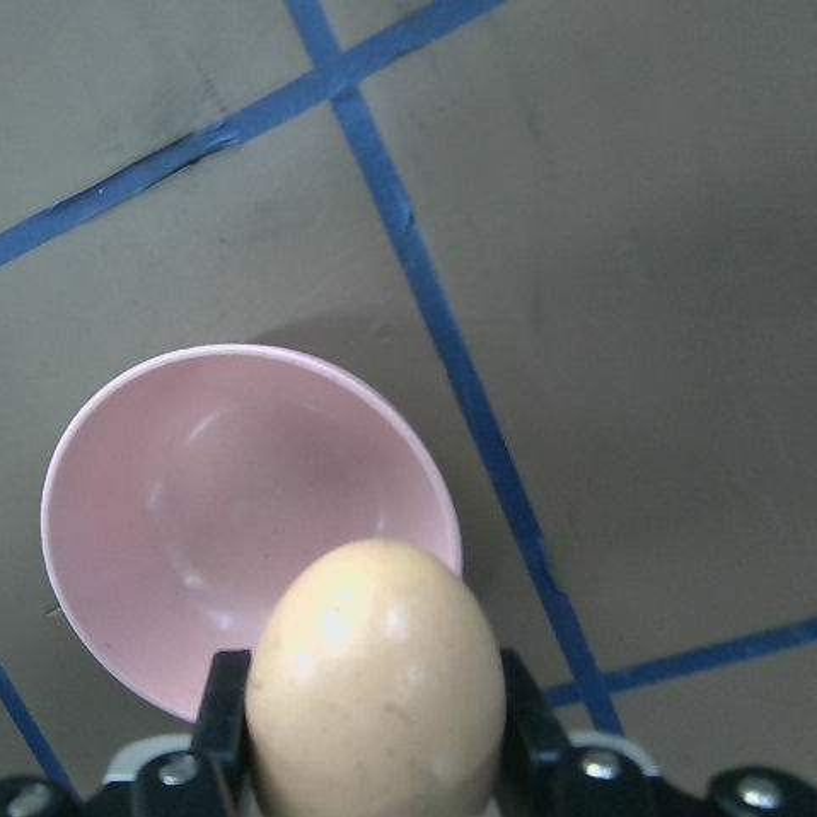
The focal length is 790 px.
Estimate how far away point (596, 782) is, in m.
0.11
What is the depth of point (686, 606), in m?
0.28
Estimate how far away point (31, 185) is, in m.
0.28
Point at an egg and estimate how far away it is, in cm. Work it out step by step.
Pixel: (376, 703)
Endpoints: (249, 678), (502, 678)
Apparent size = 502 - 249 = 253 px
True size: about 4.3 cm
Distance from the camera = focal length * true size / apparent size = 790 * 4.3 / 253 = 13.4 cm
